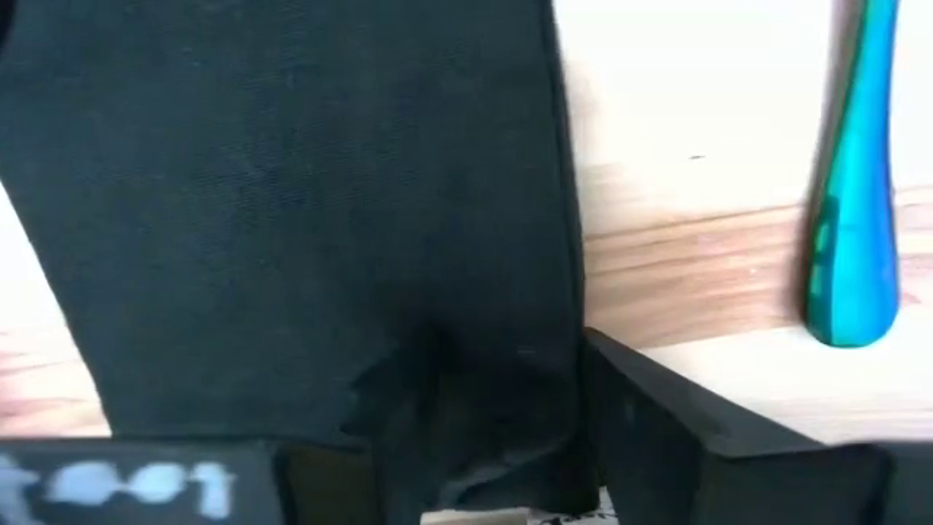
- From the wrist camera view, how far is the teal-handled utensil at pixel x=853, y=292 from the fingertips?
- Estimated at 2.8 inches.
